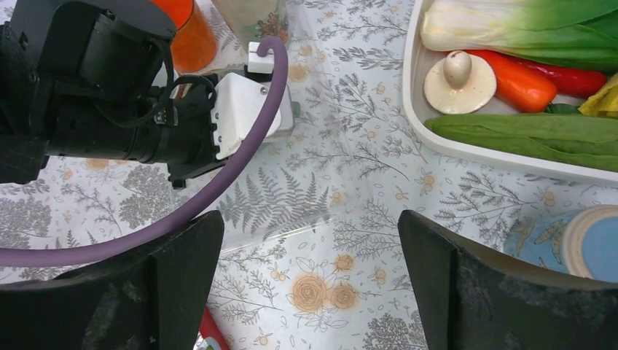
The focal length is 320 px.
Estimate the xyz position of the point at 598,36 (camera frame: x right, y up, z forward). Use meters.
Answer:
(0.299, 0.149, 0.326)

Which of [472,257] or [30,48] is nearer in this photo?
[472,257]

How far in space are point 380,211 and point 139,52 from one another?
0.998ft

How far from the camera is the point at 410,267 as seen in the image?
134 mm

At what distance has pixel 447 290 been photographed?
97 mm

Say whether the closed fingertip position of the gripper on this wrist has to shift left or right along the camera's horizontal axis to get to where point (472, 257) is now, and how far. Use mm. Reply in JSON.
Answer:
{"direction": "right", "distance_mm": 45}

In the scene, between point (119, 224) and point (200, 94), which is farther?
point (119, 224)

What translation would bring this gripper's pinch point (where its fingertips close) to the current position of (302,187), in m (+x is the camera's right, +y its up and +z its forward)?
(-0.012, 0.007, 0.266)

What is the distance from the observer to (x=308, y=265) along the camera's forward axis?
38.9cm

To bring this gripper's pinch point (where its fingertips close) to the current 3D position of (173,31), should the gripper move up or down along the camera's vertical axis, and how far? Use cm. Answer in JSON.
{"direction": "up", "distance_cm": 11.1}

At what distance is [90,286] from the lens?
6.4 cm

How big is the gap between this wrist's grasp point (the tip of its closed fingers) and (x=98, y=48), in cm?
15.3

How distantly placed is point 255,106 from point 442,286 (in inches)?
7.28

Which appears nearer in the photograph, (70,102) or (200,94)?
(70,102)

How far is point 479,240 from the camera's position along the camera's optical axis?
1.217 feet

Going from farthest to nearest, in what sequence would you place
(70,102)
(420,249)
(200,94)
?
(200,94), (70,102), (420,249)

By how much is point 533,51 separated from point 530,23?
3.1 centimetres

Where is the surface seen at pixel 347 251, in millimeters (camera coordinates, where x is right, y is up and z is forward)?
(44, -89, 388)

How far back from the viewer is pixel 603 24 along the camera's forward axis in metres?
0.33

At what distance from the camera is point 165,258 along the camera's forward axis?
94 millimetres

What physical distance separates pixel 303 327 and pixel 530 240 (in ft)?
0.86

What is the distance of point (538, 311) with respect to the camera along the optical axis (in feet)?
0.19

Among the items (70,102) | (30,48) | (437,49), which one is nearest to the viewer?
(30,48)

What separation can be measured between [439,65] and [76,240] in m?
0.54

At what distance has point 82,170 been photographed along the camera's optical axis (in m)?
0.47

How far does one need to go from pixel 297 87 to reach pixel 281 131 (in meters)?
0.22

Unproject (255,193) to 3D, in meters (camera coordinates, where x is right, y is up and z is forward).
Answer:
(-0.075, -0.020, 0.421)
